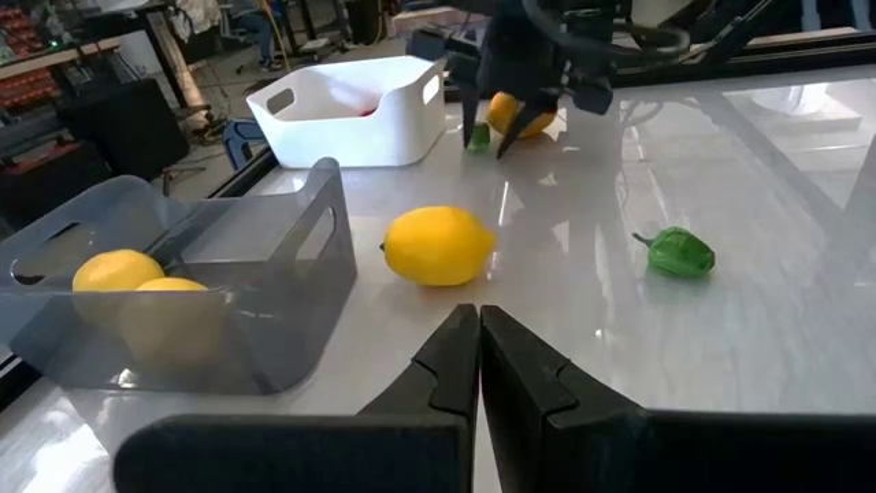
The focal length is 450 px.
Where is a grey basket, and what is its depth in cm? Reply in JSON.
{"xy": [229, 340], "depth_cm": 21.6}
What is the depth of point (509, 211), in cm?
35.8
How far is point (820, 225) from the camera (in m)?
0.285
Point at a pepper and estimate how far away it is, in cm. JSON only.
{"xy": [679, 254], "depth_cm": 25.5}
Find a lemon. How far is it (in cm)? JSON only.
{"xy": [440, 241], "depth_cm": 26.4}
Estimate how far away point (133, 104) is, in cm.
288.0
